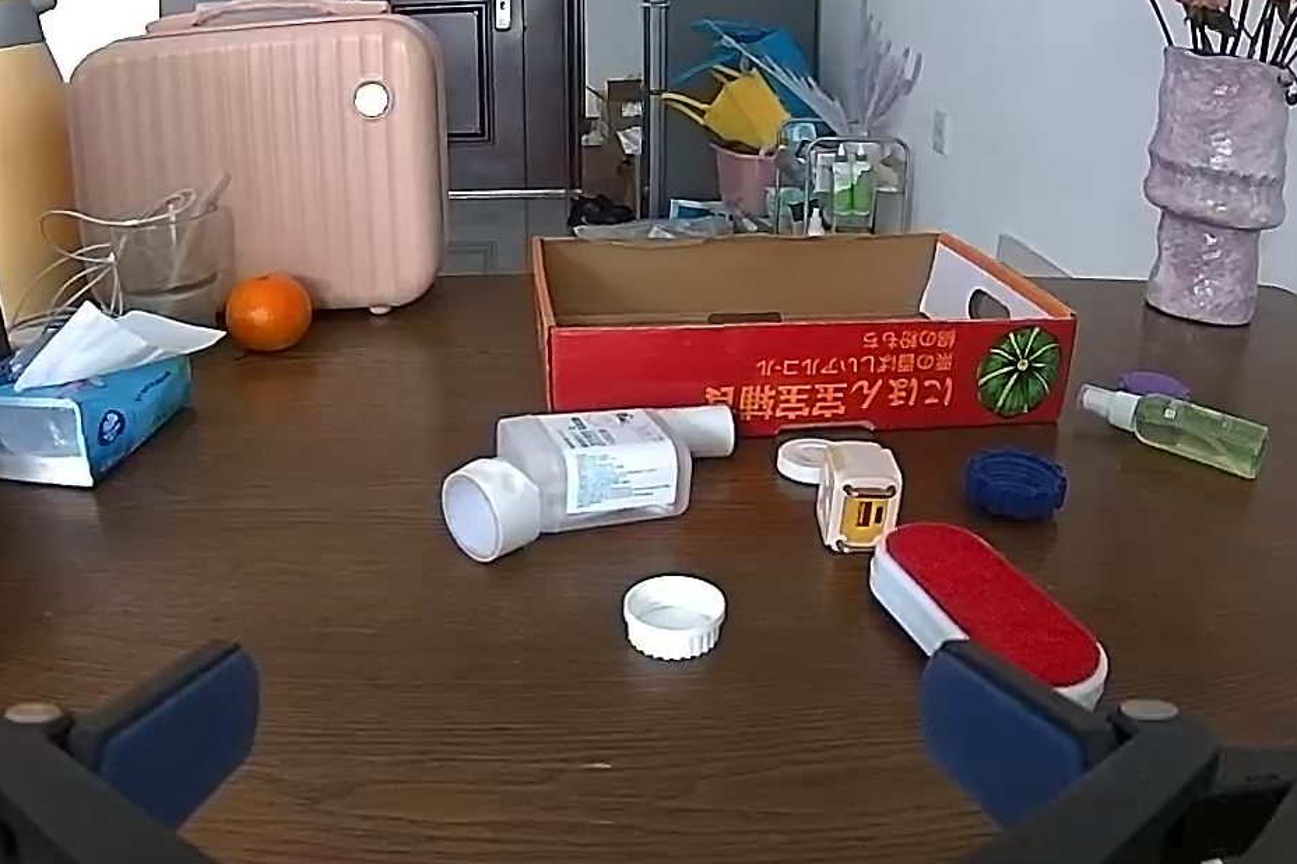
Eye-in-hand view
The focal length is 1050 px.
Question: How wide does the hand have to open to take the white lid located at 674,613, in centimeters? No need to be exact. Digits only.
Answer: 4

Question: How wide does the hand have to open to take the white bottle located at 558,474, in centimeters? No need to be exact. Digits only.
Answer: 6

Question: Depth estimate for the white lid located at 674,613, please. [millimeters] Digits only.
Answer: 428

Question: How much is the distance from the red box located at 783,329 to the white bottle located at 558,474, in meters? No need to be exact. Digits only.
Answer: 0.17

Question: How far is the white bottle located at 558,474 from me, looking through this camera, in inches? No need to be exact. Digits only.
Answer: 19

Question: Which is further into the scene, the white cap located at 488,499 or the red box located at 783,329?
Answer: red box

